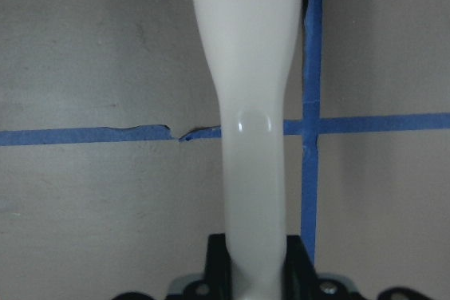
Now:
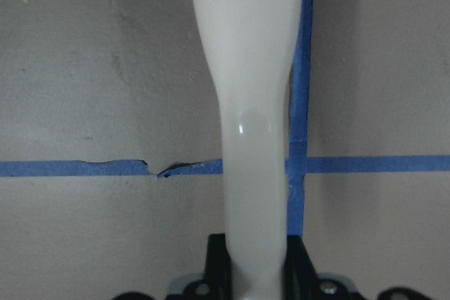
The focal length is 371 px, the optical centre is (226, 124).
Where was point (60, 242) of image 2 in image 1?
[89, 206]
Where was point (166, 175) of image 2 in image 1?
[187, 139]
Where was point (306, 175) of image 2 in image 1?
[319, 135]
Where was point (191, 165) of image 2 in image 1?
[210, 128]
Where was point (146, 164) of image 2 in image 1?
[168, 129]
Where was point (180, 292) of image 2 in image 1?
on the gripper
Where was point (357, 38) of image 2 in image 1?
[366, 1]
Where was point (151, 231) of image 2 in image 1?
[174, 194]
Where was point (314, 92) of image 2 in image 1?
[326, 55]
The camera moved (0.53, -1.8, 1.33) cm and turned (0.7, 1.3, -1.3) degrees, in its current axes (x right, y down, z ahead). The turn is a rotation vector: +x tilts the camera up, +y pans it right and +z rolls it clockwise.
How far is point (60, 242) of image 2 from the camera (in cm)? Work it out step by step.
In image 1: (89, 206)
Lens distortion: small
With the camera's turn undone = (89, 206) rotated by (-0.7, -1.3, 1.3) degrees = (77, 208)
Disparity in y = 208 − 242 = -34 px
Pixels from centre = 208 − 124 = 84 px
Depth = (focal length × move down − pixels from centre × move ahead) / disparity = (371 × (-1.8) − 84 × 1.33) / (-34) = (-667.8 − 111.72) / (-34) = -779.52 / (-34) = 22.9 cm
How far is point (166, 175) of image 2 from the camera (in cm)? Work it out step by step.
In image 1: (187, 139)
Lens distortion: small
With the camera's turn undone = (187, 139) rotated by (-0.7, -1.3, 1.3) degrees = (178, 143)
Disparity in y = 143 − 175 = -32 px
Pixels from centre = 143 − 124 = 19 px
Depth = (focal length × move down − pixels from centre × move ahead) / disparity = (371 × (-1.8) − 19 × 1.33) / (-32) = (-667.8 − 25.27) / (-32) = -693.07 / (-32) = 21.7 cm
